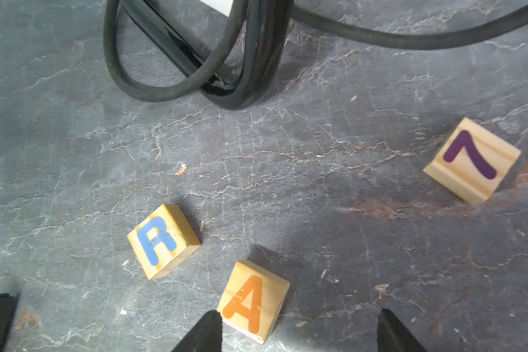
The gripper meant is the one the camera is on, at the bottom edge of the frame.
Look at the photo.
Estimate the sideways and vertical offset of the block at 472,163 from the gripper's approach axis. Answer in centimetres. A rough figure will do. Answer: right: 9 centimetres and up: 5 centimetres
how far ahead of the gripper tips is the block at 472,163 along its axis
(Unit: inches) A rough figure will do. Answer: ~2 inches
